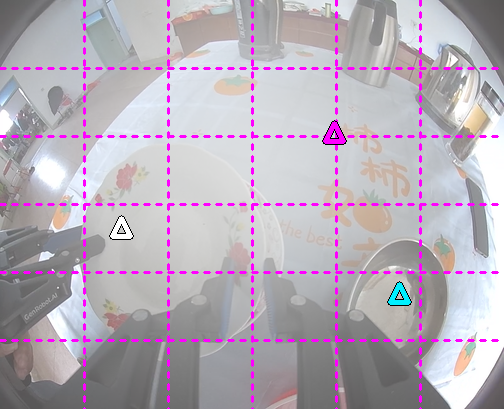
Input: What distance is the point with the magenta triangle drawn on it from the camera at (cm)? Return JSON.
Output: {"estimate_cm": 25.5}
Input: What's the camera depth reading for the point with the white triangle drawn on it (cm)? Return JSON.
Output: {"estimate_cm": 16.1}
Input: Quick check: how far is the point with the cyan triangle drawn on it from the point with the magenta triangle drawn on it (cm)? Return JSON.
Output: {"estimate_cm": 24.0}
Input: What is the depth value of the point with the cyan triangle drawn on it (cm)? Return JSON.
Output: {"estimate_cm": 14.8}
